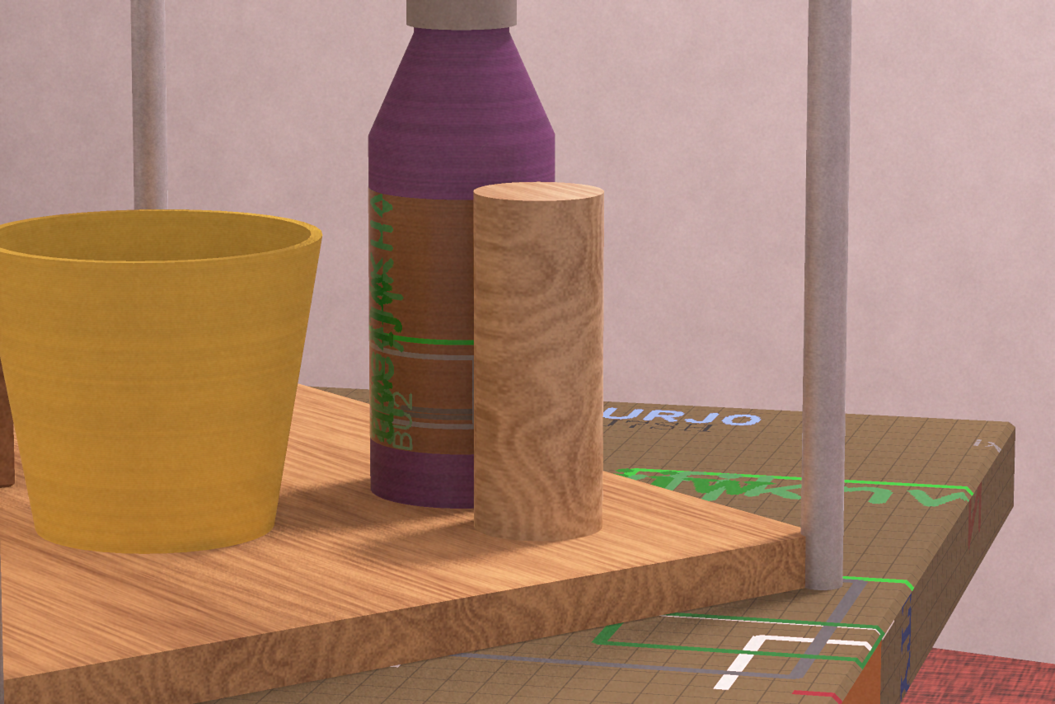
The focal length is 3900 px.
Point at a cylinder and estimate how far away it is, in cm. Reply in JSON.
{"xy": [538, 360], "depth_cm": 101.2}
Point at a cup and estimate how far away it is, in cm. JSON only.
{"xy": [154, 372], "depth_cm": 99.0}
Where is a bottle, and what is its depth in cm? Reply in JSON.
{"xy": [424, 236], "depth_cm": 104.6}
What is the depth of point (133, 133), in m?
1.284
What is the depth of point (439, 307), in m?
1.048
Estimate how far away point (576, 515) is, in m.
1.023
